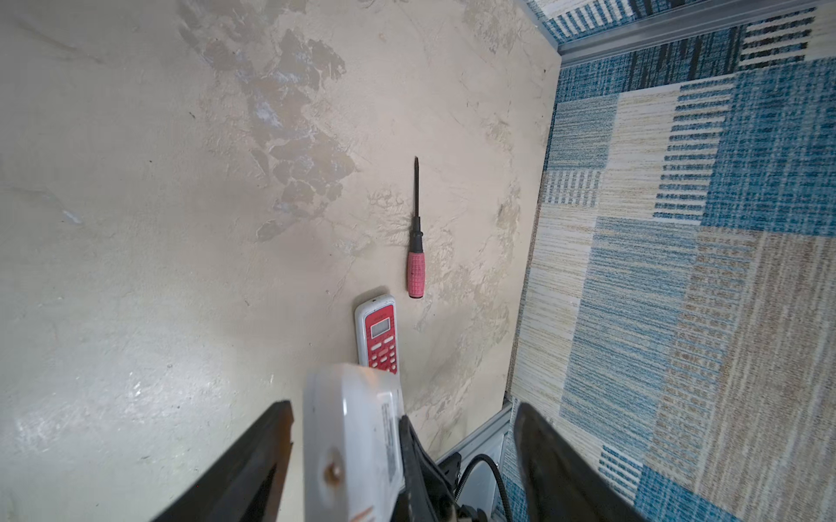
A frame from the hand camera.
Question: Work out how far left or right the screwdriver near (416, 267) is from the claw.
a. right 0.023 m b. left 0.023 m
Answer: a. right 0.023 m

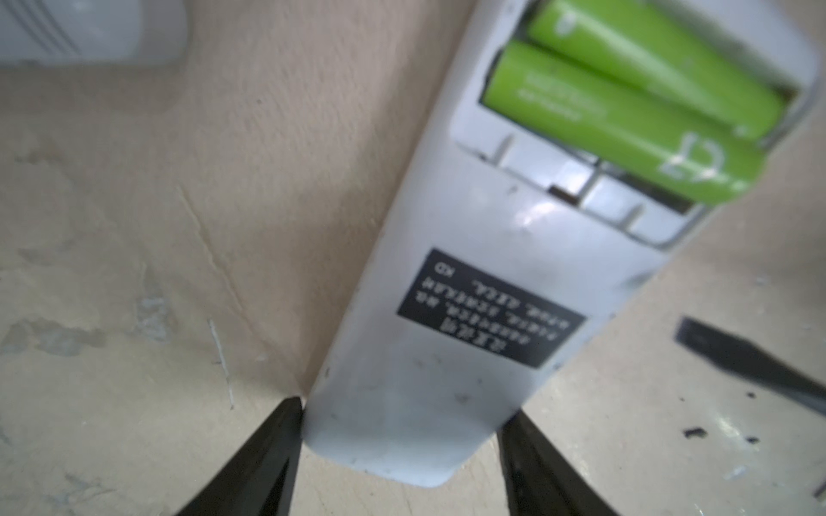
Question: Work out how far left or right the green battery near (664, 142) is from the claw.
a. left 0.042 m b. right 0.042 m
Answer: b. right 0.042 m

